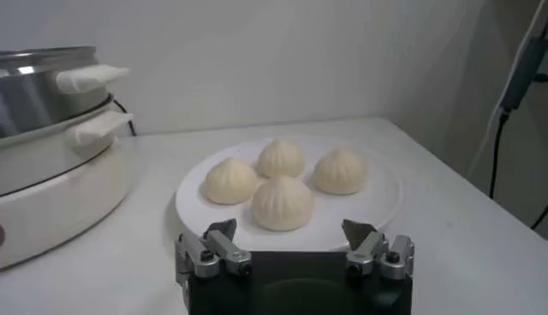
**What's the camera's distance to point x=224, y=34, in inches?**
24.2 in

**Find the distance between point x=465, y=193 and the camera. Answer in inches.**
15.5 in

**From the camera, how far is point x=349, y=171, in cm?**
38.1 cm

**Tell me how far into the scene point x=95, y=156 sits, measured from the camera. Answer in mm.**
369 mm

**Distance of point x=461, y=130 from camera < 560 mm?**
No

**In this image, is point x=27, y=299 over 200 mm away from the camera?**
Yes

